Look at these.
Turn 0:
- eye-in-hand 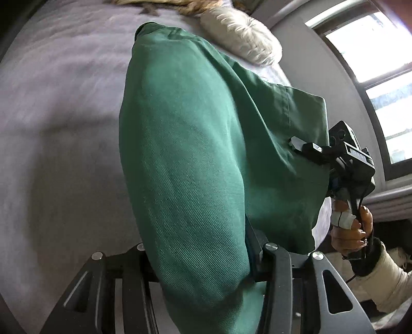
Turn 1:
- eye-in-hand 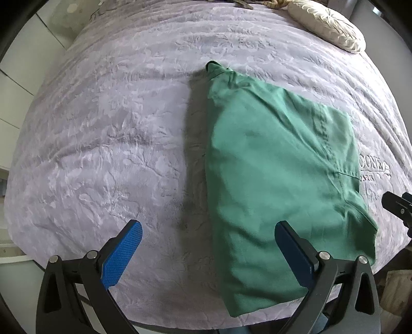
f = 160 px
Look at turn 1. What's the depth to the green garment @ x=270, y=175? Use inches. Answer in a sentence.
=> Measured from the camera, the green garment @ x=270, y=175 is 6.3 inches away.
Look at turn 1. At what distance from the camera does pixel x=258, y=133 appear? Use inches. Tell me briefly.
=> Pixel x=258, y=133 is at a depth of 6.9 inches.
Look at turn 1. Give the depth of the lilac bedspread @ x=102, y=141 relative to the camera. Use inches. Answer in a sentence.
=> The lilac bedspread @ x=102, y=141 appears at a camera distance of 9.2 inches.
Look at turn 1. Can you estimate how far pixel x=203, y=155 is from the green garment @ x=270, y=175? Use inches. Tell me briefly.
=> Straight-line distance, the green garment @ x=270, y=175 to pixel x=203, y=155: 3.8 inches.
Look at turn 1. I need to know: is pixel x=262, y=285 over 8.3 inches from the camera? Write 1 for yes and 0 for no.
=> 0
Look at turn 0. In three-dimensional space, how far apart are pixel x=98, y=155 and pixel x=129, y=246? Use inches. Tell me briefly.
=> Pixel x=98, y=155 and pixel x=129, y=246 are 5.3 inches apart.
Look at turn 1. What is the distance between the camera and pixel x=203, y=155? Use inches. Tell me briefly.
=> Pixel x=203, y=155 is at a depth of 8.6 inches.
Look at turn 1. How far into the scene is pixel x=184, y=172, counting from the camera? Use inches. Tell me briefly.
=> Pixel x=184, y=172 lies at roughly 8.4 inches from the camera.
